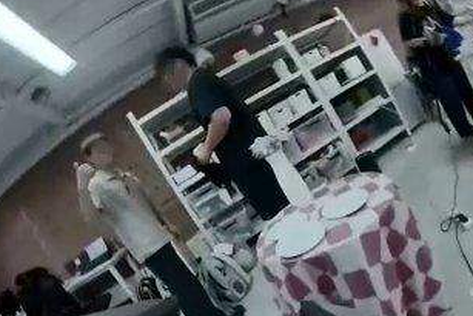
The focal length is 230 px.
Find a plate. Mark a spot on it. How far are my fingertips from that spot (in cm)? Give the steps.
Where the fingertips would meet: pixel (223, 300), depth ≈ 10.7 cm
Plate: pixel (338, 207), depth ≈ 68.2 cm
Ahead = object depth - fingertip depth = 68.2 - 10.7 = 57.5 cm
Right of the fingertips ≈ 31.3 cm
Down from the fingertips ≈ -0.2 cm
Straight-line distance = √(ahead² + right² + down²) = √(57.5² + 31.3² + (-0.2)²) = 65.5 cm
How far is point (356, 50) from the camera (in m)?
2.62
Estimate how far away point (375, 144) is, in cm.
275.4
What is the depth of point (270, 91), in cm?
248.6
